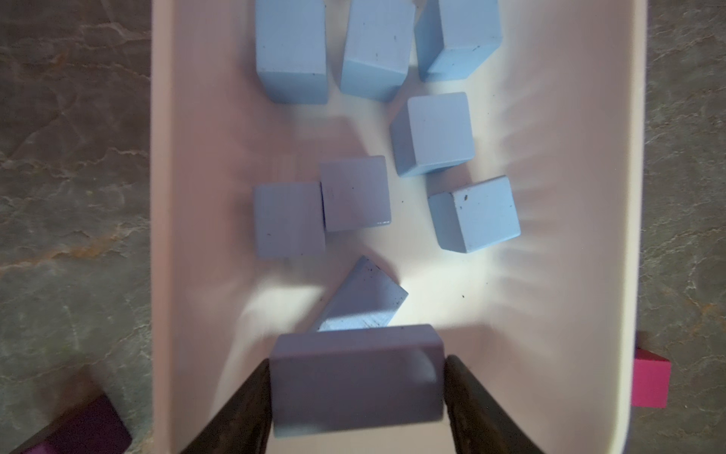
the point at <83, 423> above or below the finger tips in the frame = below
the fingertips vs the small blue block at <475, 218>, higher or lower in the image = lower
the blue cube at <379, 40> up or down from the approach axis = up
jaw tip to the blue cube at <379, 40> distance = 5.1 inches
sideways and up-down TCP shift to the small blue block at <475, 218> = 2.2 inches to the right; 1.4 inches up
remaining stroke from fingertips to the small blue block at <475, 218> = 1.9 inches
